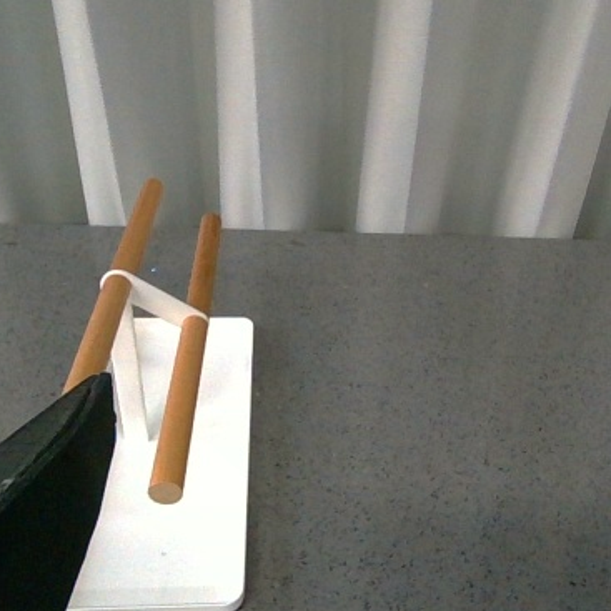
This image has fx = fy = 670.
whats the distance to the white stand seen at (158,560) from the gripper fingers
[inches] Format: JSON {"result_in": 12.7}
